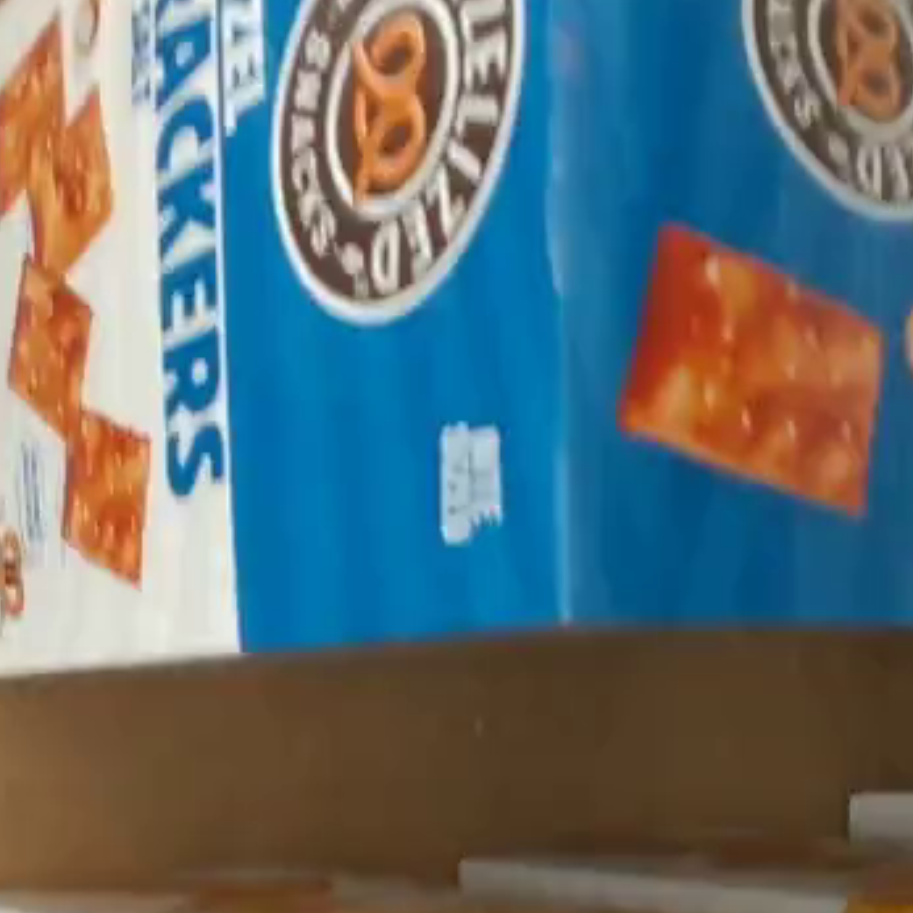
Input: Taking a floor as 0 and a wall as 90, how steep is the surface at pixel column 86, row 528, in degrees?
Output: 89
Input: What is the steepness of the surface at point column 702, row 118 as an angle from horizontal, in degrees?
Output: 8
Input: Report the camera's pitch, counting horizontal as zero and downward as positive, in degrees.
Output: 55
